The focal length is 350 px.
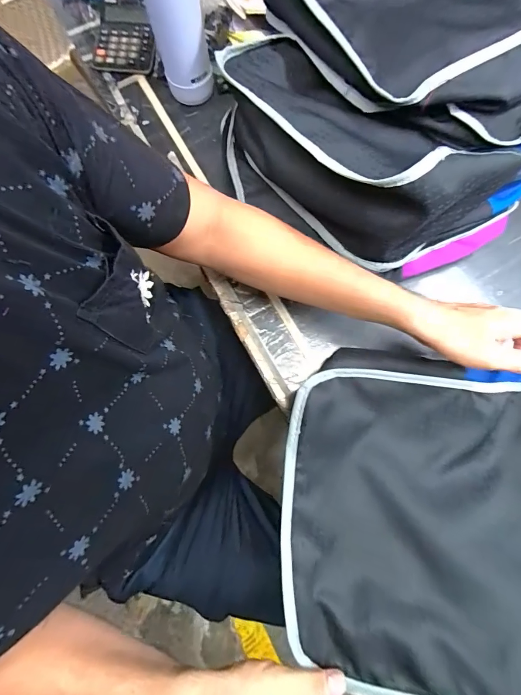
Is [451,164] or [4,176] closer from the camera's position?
[4,176]

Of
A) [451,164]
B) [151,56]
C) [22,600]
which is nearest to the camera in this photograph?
[22,600]

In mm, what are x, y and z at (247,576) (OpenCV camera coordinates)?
(-18, 344, 571)

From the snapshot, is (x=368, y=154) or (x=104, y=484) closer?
(x=104, y=484)

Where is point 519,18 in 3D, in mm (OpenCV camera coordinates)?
(290, -369, 348)

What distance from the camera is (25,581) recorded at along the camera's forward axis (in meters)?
0.25

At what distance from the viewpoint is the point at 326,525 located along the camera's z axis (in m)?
0.39

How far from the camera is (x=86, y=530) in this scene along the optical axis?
27.6 centimetres

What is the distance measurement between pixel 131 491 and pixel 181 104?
60.6 cm

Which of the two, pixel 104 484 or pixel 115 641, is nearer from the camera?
pixel 104 484

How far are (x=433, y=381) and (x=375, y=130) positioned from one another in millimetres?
293

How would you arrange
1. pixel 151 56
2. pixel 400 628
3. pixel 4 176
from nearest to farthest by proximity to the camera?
1. pixel 4 176
2. pixel 400 628
3. pixel 151 56

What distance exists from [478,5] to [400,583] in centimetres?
64.3

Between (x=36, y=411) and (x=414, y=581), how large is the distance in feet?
1.26

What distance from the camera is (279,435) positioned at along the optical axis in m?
1.28

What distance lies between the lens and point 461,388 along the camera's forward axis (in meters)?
0.39

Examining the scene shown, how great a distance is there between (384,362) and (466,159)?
0.764 feet

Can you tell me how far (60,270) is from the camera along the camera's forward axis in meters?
0.23

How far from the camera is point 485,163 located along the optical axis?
1.118ft

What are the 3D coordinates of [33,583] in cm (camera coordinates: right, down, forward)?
(-14.9, 15.2, 25.1)

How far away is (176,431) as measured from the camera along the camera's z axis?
35.8cm

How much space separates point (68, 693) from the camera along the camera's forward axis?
1.137ft

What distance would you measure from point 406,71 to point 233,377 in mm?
422
